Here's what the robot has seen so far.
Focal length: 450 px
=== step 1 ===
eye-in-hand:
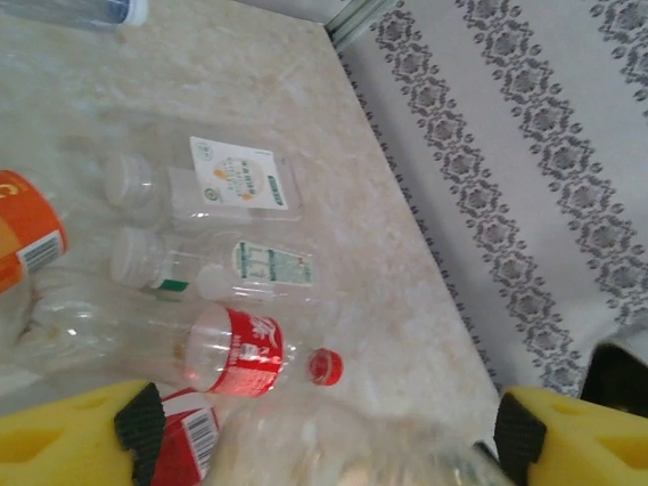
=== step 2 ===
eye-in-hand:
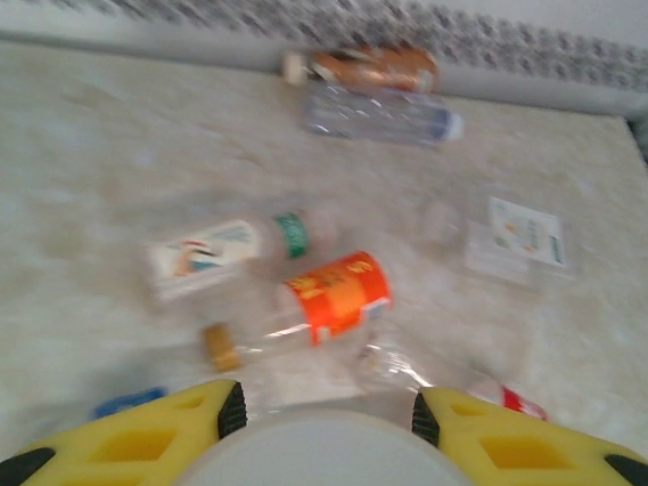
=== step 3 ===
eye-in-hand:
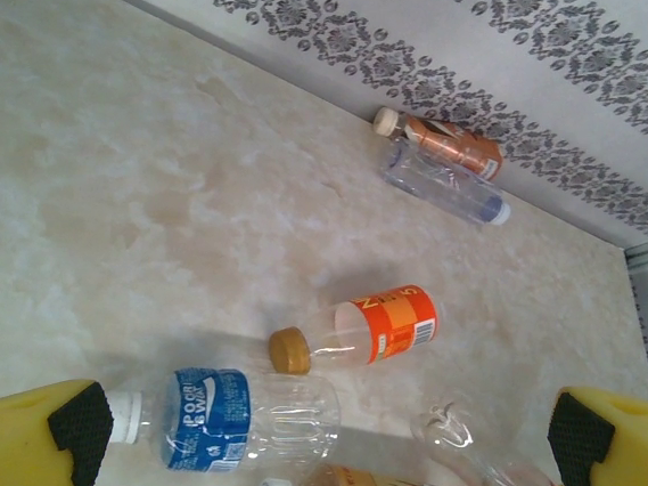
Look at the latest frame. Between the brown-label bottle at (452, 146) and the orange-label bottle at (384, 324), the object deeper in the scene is the brown-label bottle.
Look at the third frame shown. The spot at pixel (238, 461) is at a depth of 29.5 centimetres.
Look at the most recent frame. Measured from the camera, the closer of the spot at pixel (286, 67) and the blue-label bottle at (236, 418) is the blue-label bottle at (236, 418).
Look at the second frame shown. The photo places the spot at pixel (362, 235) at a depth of 45.0 centimetres.
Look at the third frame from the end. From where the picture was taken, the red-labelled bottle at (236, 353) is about 29.8 centimetres away.
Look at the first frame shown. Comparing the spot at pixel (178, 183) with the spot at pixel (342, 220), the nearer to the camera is the spot at pixel (178, 183).
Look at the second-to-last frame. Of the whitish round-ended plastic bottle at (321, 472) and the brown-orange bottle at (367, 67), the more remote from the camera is the brown-orange bottle.
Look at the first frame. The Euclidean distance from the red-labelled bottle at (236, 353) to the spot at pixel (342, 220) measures 27.4 centimetres.
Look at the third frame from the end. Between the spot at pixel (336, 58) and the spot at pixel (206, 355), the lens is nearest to the spot at pixel (206, 355).
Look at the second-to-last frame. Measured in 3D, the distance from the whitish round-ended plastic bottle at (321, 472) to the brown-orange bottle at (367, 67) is 47.3 centimetres.
